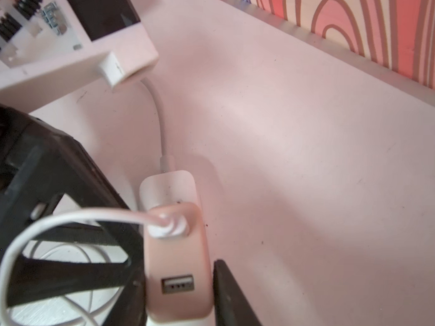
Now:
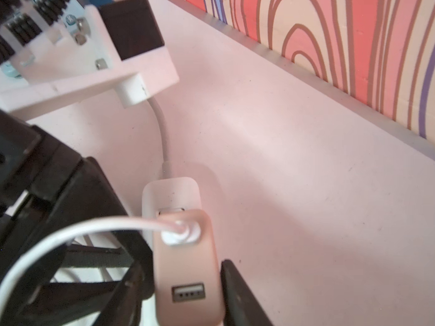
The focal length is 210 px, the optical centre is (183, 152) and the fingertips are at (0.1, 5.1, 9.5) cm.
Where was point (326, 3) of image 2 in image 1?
out of view
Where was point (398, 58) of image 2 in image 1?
out of view
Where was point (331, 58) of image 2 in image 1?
[369, 29]
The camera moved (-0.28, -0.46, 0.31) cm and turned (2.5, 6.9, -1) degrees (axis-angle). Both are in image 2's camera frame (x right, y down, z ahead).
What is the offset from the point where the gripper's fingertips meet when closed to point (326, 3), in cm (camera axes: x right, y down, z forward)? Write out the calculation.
Match in image 1: out of view, so can't triangulate
Depth ≈ 20.4 cm
Right of the camera ≈ 14.0 cm
Down from the camera ≈ -13.6 cm
Offset = (right, down, depth) - fingertips = (14.0, -13.6, 20.4) - (0.1, 5.1, 9.5) = (13.9, -18.7, 10.9) cm
Between the fingers? no
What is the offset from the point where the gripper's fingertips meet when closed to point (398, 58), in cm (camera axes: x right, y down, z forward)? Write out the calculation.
Match in image 1: out of view, so can't triangulate
Depth ≈ 18.6 cm
Right of the camera ≈ 19.1 cm
Down from the camera ≈ -7.7 cm
Offset = (right, down, depth) - fingertips = (19.1, -7.7, 18.6) - (0.1, 5.1, 9.5) = (19.0, -12.8, 9.1) cm
Between the fingers? no
